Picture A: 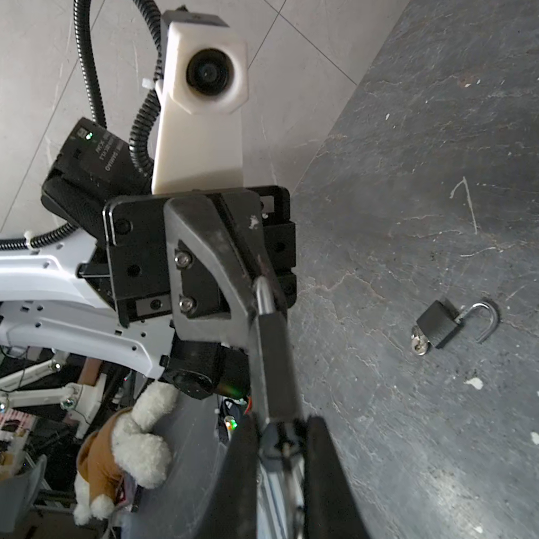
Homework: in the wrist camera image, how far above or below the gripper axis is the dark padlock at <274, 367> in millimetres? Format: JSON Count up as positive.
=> {"up_mm": 13}
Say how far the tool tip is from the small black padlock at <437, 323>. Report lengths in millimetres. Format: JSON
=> {"value_mm": 270}
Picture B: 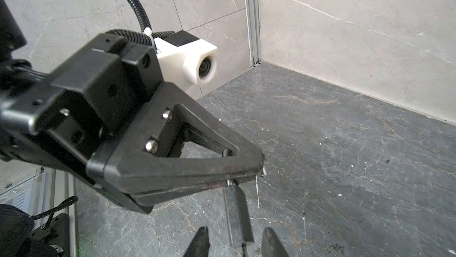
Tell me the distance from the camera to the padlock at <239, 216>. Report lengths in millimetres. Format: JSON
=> {"value_mm": 95}
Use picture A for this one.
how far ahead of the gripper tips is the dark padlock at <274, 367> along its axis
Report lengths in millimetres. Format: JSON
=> {"value_mm": 9}
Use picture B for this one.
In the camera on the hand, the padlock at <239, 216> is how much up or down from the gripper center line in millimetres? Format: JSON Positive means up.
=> {"up_mm": 8}
